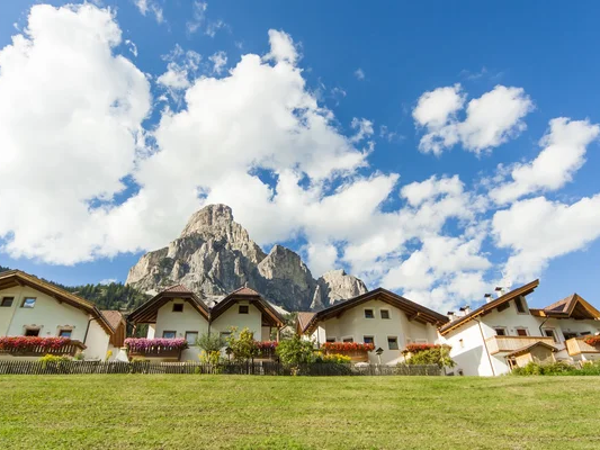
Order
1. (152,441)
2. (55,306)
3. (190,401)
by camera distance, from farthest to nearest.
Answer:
1. (55,306)
2. (190,401)
3. (152,441)

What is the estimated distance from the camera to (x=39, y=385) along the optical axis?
696 inches

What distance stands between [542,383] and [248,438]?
1640 centimetres

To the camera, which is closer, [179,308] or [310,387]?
[310,387]

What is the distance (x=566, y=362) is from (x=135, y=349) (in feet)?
91.6

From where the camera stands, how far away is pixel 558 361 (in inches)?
1025

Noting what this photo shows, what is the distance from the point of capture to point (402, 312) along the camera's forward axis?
3332 cm

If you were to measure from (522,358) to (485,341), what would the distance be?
2.58m

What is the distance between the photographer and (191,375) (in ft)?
70.8

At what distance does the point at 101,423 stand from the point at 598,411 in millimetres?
18315

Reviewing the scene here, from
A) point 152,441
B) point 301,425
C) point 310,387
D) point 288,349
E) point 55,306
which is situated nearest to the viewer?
point 152,441

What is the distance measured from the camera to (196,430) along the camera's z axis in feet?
41.3

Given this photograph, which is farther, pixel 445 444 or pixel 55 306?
pixel 55 306

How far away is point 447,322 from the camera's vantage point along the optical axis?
32.4m

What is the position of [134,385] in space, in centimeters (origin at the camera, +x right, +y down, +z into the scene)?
(-766, 744, 1844)

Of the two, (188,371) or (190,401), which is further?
(188,371)

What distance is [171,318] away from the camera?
30.3 metres

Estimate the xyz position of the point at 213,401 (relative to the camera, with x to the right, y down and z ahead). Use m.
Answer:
(-3.50, 7.13, 16.14)

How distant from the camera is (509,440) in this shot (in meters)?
12.7

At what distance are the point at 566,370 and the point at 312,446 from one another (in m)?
20.8

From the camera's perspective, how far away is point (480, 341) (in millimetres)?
29796

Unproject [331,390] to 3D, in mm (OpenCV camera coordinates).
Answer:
(1469, 7794, 18797)

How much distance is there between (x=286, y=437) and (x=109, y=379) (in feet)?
38.2
